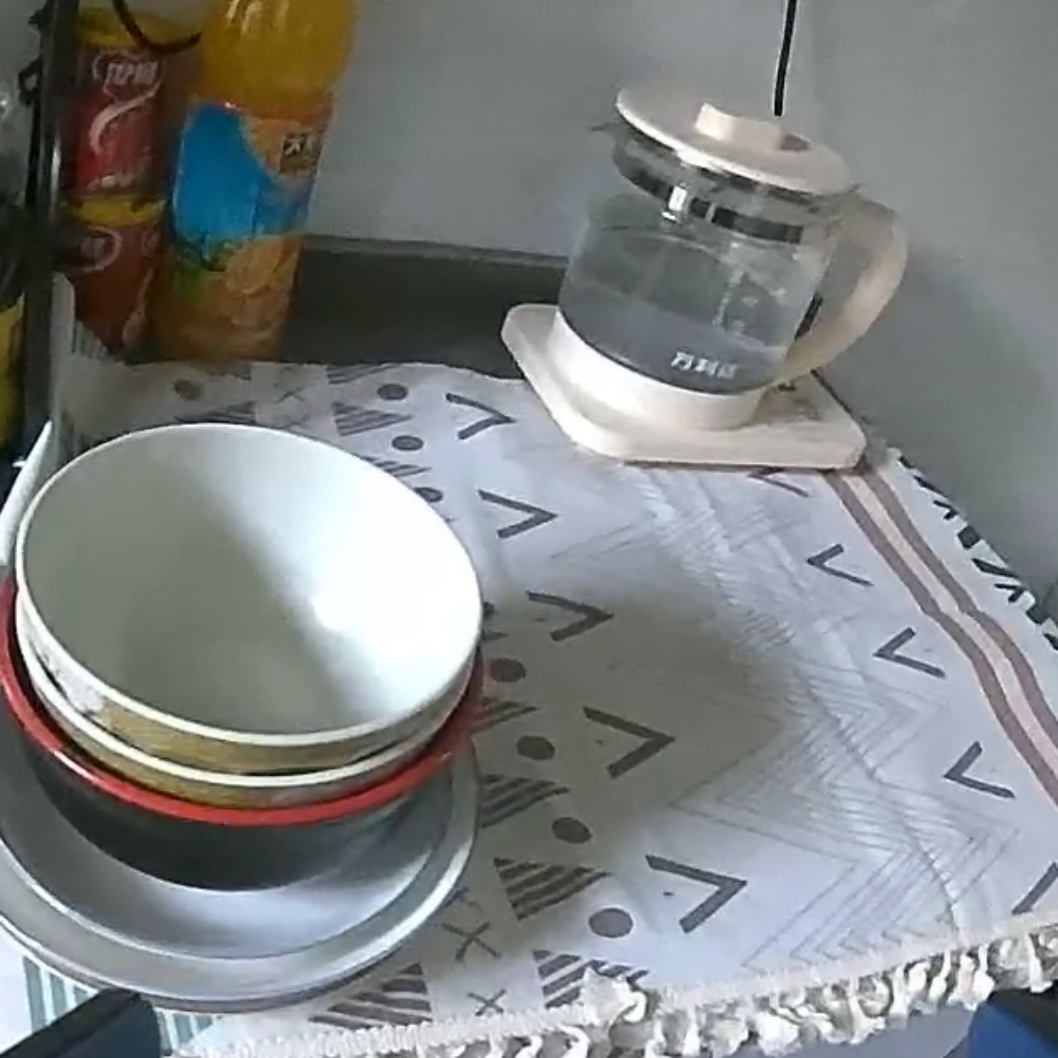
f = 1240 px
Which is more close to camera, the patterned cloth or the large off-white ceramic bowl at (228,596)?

The large off-white ceramic bowl

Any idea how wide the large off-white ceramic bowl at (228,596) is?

Approx. 15.1cm

